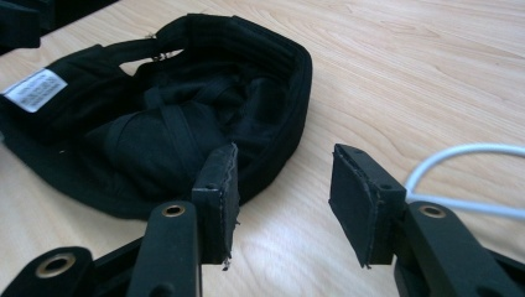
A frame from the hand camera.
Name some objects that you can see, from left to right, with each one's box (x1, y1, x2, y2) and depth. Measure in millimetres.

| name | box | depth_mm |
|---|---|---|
| black cap | [0, 15, 312, 219] | 185 |
| white cable | [405, 144, 525, 220] | 172 |

